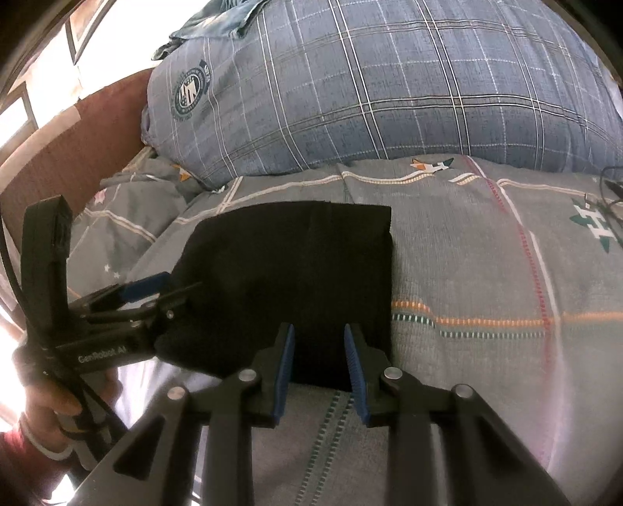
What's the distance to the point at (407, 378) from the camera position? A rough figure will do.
0.07 metres
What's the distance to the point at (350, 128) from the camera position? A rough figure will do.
0.37 metres
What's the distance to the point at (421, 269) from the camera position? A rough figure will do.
0.18 metres
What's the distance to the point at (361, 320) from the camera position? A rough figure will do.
0.14 metres
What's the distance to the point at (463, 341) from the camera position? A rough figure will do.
0.14 metres
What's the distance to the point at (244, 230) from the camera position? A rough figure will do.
0.19 metres
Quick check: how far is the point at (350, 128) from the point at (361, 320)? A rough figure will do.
0.36 metres
